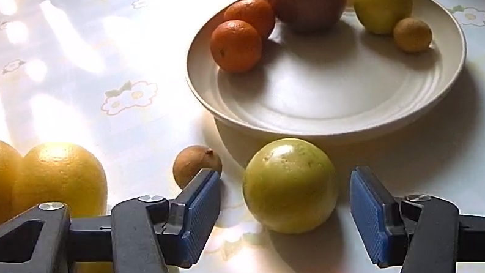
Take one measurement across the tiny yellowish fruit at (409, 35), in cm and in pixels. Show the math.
Actual size ≈ 3.0 cm
Opposite edges: (392, 35), (433, 35)
Apparent size = 433 - 392 = 41 px
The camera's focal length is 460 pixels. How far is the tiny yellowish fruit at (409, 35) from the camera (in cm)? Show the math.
Distance from the camera = focal length × actual size / apparent size = 460 × 3.0 / 41 = 33.7 cm
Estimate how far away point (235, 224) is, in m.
0.23
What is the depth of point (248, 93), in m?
0.32
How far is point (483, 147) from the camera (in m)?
0.25
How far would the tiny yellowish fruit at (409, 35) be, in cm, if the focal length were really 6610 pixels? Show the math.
Distance from the camera = focal length × actual size / apparent size = 6610 × 3.0 / 41 = 483.7 cm
